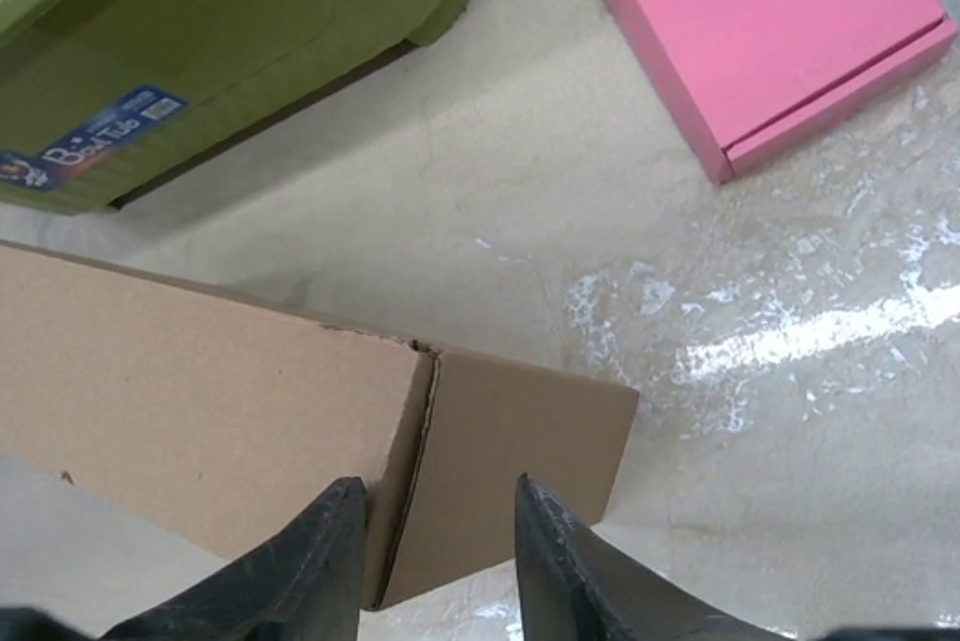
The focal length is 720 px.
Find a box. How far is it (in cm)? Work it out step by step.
Pixel: (199, 406)
Edge pixels: (189, 539), (246, 301)
Apparent size = sqrt((246 - 189)^2 + (539 - 301)^2) = 245 px
Physical size: about 6.0 cm
Depth = focal length * physical size / apparent size = 720 * 6.0 / 245 = 17.6 cm
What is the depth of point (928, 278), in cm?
26.1
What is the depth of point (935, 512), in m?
0.26
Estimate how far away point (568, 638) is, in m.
0.09
